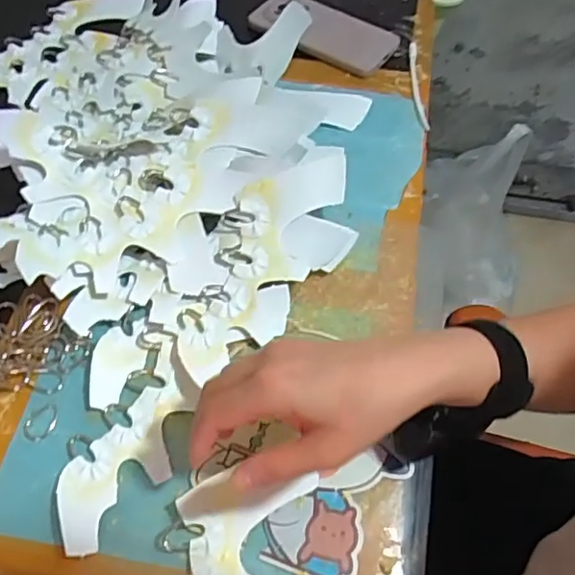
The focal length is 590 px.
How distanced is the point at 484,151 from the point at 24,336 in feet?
3.326

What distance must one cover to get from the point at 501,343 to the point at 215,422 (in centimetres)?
17.7

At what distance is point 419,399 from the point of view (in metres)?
0.327

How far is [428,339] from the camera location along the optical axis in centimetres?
35.1

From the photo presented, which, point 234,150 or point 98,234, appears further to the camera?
point 234,150

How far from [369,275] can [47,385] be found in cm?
27.3

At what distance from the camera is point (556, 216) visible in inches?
60.12

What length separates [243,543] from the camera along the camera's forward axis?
14.77 inches

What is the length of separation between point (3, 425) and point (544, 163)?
4.599 ft

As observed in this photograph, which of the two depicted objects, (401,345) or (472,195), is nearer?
(401,345)

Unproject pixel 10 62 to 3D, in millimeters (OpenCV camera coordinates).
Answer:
(-303, -244, 645)

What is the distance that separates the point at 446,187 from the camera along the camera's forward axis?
3.761ft

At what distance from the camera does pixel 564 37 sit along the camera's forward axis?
1270 mm

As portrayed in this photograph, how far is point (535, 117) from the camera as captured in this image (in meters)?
1.418

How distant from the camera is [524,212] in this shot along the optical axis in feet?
4.999

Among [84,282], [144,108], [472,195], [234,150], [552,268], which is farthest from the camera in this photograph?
[552,268]

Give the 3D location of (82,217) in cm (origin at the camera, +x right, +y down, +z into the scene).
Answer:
(-17.1, -5.7, 48.6)

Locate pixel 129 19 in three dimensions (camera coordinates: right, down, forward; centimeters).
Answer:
(-18.1, -30.3, 68.4)

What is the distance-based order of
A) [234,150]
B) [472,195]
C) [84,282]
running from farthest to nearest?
[472,195] > [234,150] > [84,282]

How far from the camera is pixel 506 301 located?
51.23 inches

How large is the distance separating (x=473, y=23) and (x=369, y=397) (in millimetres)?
1147

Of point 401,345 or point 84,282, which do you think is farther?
point 84,282

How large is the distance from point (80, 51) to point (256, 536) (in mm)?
541
